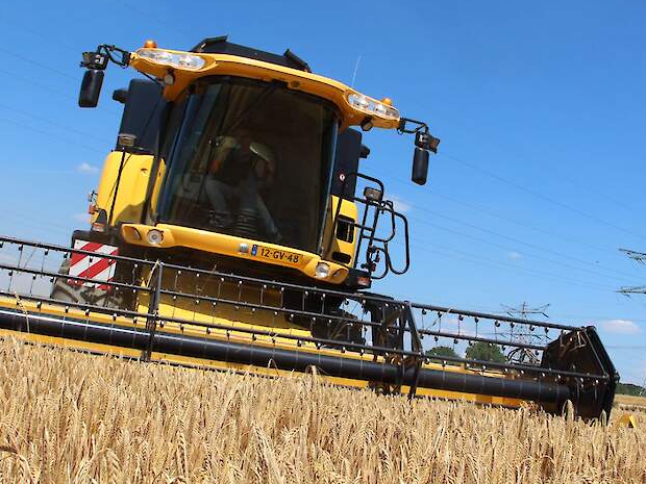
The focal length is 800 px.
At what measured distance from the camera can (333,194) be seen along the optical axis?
7.33 meters

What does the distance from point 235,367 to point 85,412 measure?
2714mm

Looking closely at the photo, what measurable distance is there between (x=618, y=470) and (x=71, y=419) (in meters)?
1.56

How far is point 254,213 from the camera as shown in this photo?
6344mm

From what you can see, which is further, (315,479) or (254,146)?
(254,146)

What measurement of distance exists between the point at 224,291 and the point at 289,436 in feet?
15.1

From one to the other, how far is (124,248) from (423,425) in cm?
442

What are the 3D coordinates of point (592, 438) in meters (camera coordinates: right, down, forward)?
(0.98, 0.72, 2.95)

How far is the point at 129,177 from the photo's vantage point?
23.0ft

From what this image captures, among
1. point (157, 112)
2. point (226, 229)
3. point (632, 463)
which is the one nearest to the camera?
point (632, 463)

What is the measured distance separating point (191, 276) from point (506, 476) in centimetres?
470

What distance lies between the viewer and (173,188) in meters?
6.31

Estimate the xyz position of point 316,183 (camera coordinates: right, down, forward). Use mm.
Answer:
(-57, -488, 6673)

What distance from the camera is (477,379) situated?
17.2 feet

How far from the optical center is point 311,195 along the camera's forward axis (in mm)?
6623

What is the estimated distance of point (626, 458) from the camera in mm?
2554

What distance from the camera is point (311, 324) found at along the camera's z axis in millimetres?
5845

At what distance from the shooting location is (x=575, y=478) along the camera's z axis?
1909 millimetres

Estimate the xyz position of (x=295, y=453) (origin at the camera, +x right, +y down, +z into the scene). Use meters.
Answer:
(-0.06, 0.46, 1.76)

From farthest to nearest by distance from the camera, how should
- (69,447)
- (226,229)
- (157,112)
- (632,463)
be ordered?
(157,112), (226,229), (632,463), (69,447)

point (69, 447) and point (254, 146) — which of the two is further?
point (254, 146)

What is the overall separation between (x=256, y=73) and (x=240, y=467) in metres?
5.12
